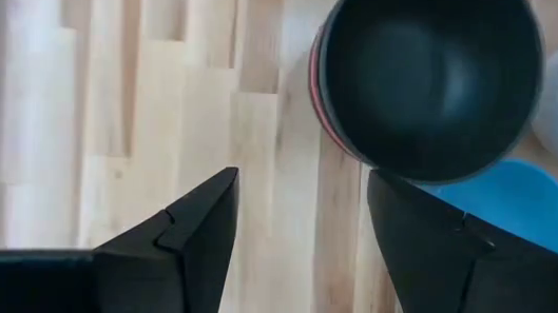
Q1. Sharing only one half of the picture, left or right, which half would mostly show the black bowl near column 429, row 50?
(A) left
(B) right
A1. B

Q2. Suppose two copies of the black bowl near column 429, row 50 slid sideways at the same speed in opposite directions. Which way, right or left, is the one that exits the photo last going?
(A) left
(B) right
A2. A

